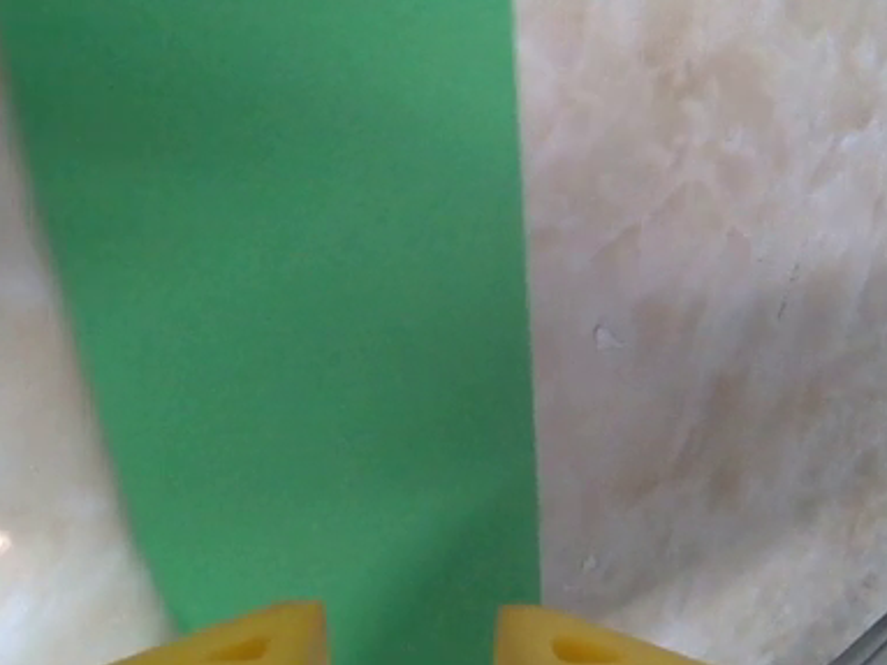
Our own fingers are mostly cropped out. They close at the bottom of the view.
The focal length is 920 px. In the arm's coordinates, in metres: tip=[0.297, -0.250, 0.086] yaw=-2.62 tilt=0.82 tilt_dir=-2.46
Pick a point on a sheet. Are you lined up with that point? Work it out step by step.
Sheet: pixel (292, 214)
Spot straight below the gripper: (76, 430)
Error right in the picture ~ 0.042 m
Error up in the picture ~ 0.028 m
Picture right, in the arm's axes = (cos(yaw), sin(yaw)) = (cos(-2.62), sin(-2.62)) = (-0.867, -0.498)
Picture up, in the arm's axes = (-sin(yaw), cos(yaw)) = (0.498, -0.867)
Move = error right * picture right + error up * picture up = 0.042 * (-0.867, -0.498) + 0.028 * (0.498, -0.867) = (-0.022, -0.045) m
Goal = tip + move = (0.297, -0.250) + (-0.022, -0.045) = (0.275, -0.295) m
Length of the move = sqrt((-0.022)**2 + (-0.045)**2) = 0.050 m
Lined up (within 0.02 m)? 0.050 >= 0.02, so no
